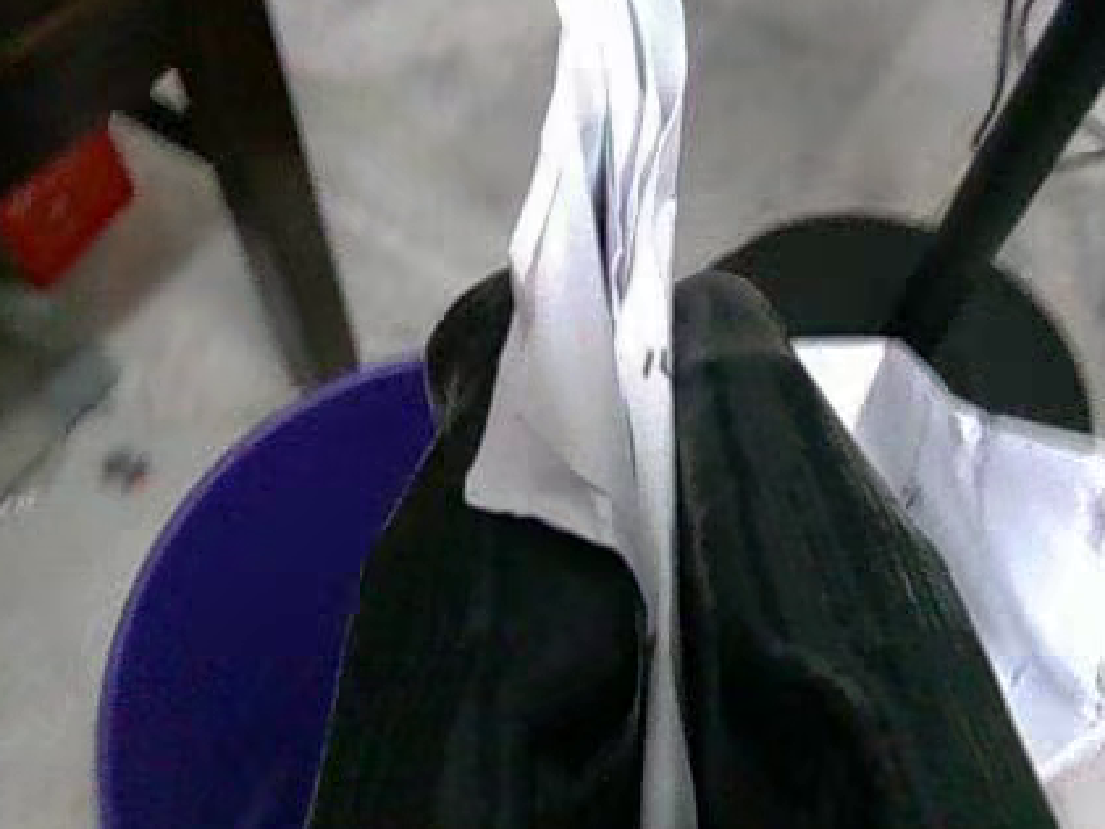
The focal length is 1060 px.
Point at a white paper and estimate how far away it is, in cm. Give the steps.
Pixel: (576, 442)
Endpoints: (490, 408), (669, 406)
Size in the image = √((669 − 490)² + (408 − 406)²) = 179 px
Real size ≈ 1.2 cm
Depth = focal length × real size ÷ size in the image = 1060 × 1.2 ÷ 179 = 7.1 cm
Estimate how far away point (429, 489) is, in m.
0.066
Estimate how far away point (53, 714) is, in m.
0.659
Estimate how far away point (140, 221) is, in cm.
85.2
